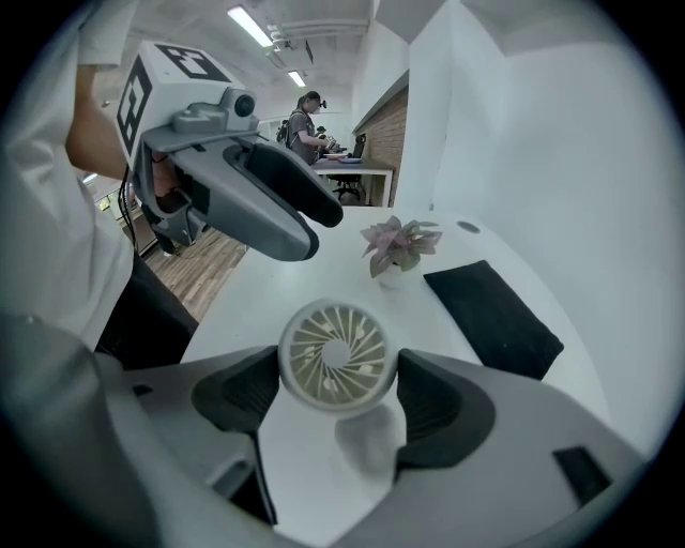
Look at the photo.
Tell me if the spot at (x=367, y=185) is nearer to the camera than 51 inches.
nope
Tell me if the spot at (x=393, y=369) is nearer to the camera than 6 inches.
yep
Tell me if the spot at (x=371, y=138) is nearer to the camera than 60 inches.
nope
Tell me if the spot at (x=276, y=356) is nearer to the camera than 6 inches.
yep
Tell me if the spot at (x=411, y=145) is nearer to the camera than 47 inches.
yep
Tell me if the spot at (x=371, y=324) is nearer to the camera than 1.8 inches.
nope
